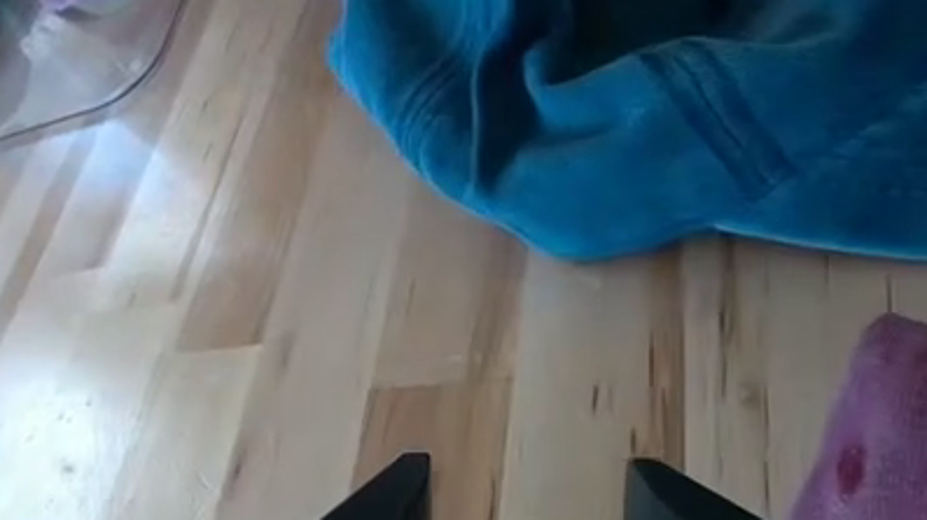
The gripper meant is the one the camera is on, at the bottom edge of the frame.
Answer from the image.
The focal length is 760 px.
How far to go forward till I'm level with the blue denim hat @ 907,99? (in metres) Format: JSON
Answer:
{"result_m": 0.086}
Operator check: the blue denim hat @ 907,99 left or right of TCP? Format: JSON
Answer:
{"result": "right"}
